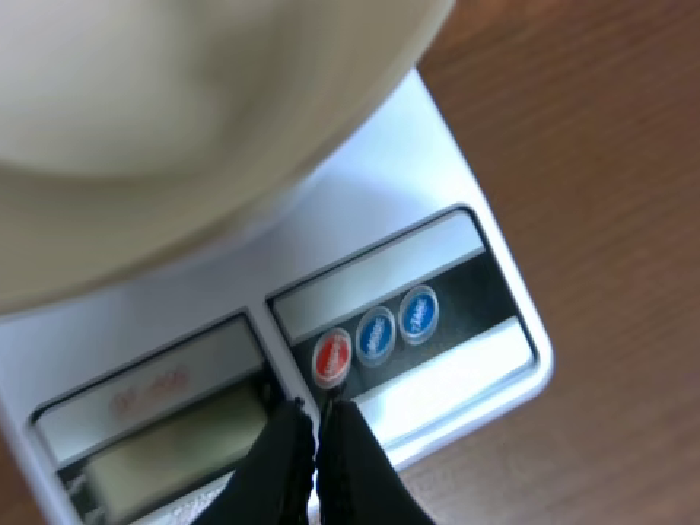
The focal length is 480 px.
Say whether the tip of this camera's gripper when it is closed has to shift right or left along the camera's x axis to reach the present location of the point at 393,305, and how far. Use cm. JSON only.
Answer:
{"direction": "right", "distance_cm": 1.9}

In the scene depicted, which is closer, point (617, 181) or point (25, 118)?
point (25, 118)

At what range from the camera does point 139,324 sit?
130 mm

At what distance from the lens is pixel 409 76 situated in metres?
0.147

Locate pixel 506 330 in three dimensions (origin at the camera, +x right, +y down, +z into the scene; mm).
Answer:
(47, 20, 145)

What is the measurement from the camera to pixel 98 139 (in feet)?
0.407

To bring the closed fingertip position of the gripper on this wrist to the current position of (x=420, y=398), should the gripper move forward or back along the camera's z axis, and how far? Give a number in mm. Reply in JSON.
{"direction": "forward", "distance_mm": 46}

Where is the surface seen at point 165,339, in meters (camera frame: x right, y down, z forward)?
(-0.052, 0.022, 0.131)

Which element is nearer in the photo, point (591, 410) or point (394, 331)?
point (394, 331)

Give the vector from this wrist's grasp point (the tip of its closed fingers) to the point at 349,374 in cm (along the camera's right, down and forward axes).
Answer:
(0.6, -0.1, 4.3)

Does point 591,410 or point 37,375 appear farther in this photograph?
point 591,410

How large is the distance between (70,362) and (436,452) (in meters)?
0.115

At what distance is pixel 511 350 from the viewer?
0.146 meters

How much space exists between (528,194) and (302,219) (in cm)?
8.3

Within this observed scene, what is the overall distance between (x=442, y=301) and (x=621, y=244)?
7.5 cm

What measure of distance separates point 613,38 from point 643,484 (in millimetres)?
158

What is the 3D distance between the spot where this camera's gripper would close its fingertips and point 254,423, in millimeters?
46

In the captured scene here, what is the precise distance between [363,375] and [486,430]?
1.98 inches

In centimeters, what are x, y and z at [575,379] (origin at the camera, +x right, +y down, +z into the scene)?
(7.5, 3.9, 16.3)

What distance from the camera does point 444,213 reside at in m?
0.144

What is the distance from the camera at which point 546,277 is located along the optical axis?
0.547 feet

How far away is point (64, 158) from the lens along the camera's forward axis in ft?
0.396

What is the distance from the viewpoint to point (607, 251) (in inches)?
6.69

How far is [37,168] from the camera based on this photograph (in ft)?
0.384
